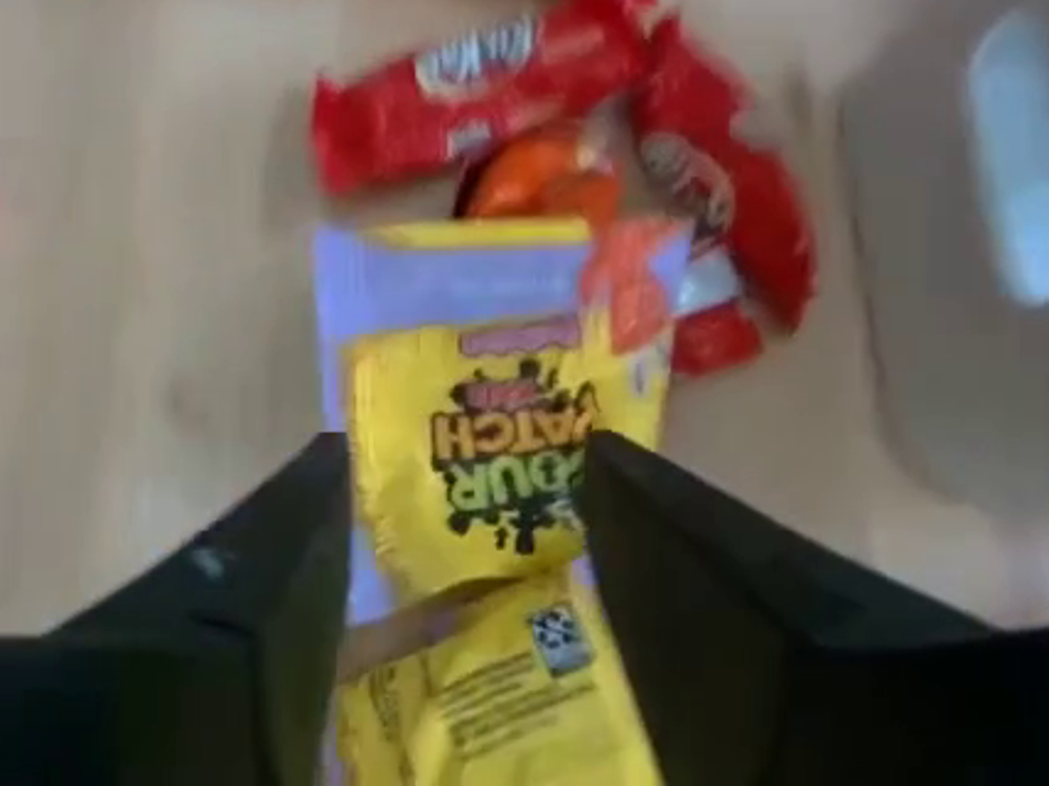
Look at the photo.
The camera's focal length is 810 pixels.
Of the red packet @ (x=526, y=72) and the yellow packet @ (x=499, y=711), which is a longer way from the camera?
the red packet
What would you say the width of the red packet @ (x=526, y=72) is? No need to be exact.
around 3 centimeters
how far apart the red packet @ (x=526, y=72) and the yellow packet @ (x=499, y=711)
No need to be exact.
around 14 centimeters
